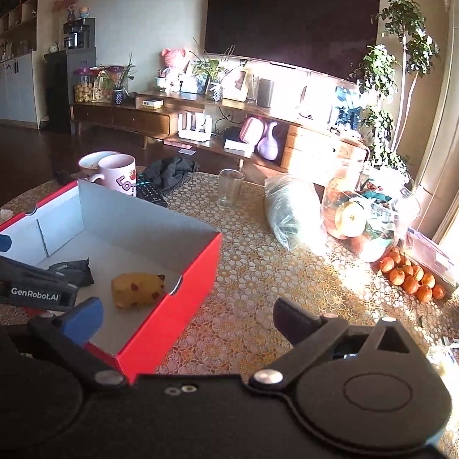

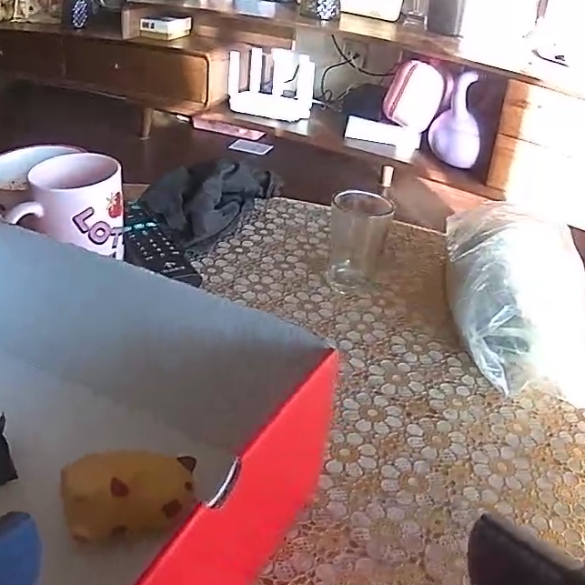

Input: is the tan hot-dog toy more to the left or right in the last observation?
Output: left
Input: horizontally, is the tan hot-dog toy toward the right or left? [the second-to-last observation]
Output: left
